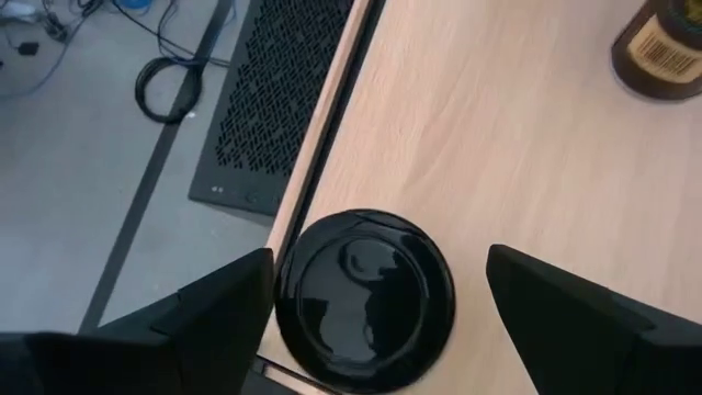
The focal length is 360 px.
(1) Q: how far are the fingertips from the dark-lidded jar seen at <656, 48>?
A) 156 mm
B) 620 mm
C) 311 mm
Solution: A)
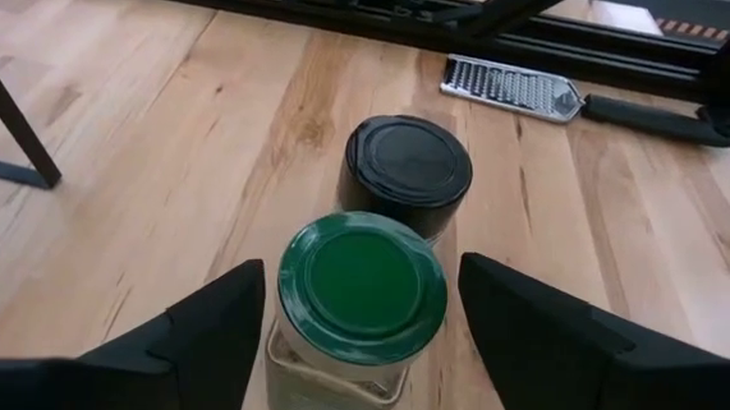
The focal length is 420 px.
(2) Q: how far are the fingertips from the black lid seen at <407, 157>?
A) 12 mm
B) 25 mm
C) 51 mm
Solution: C)
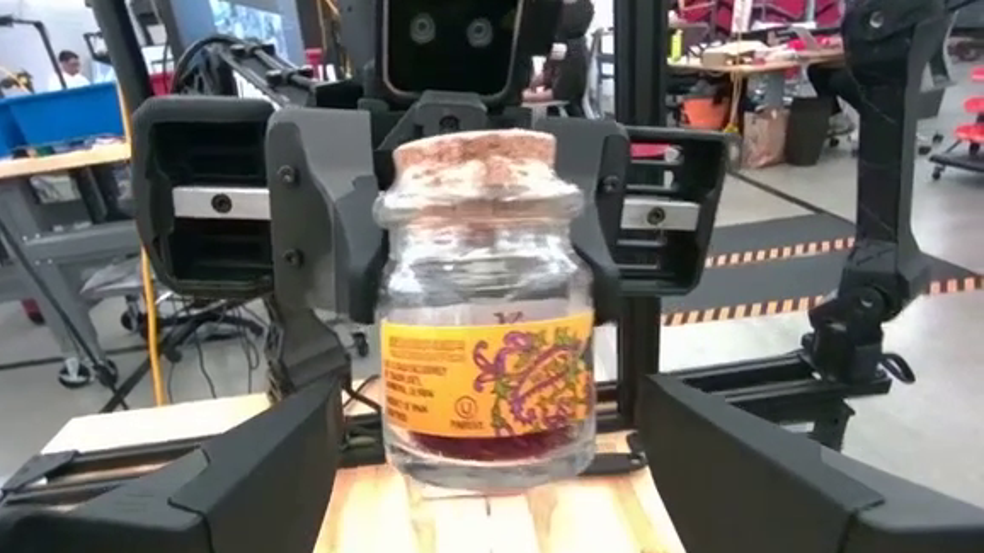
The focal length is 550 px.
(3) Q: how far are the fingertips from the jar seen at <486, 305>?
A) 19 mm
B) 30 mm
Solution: B)
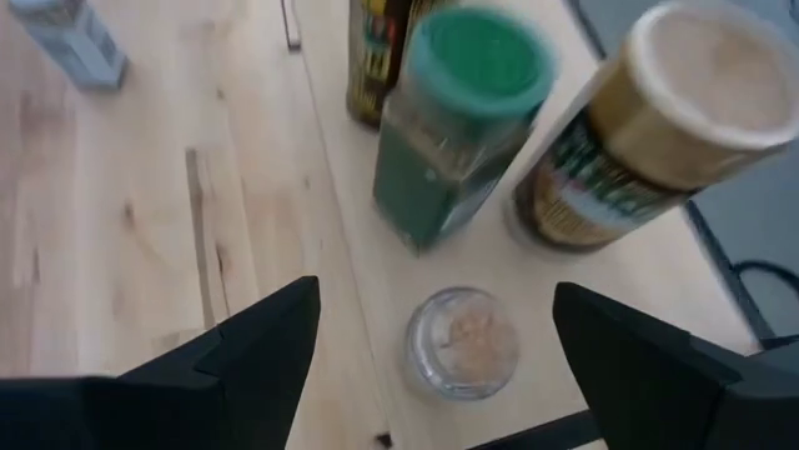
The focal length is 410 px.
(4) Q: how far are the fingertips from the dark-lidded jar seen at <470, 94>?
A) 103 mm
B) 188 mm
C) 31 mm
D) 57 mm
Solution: D)
